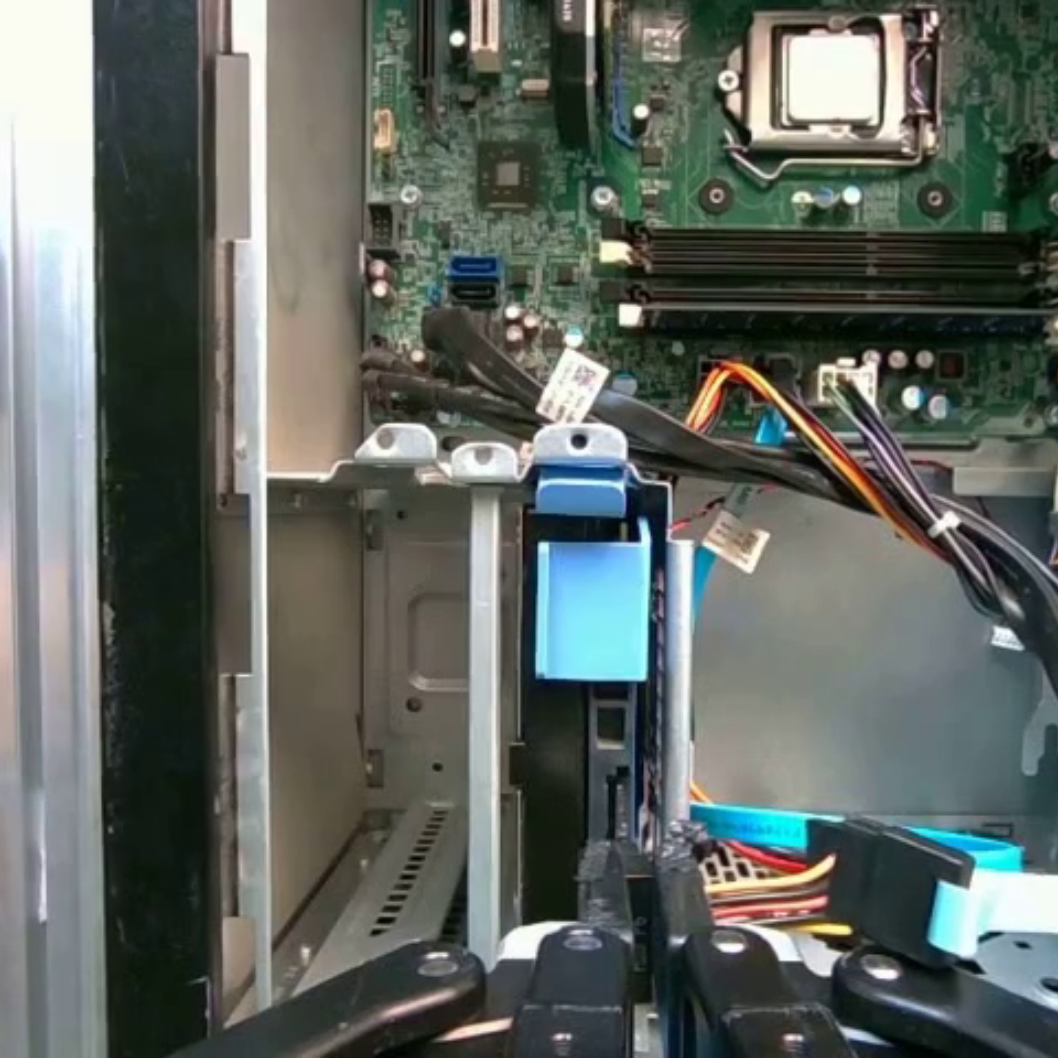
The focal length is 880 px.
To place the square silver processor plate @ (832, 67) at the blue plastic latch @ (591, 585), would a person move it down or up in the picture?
Down.
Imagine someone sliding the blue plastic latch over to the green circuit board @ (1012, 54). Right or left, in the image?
Right.
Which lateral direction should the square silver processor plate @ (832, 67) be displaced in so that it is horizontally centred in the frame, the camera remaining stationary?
Left.
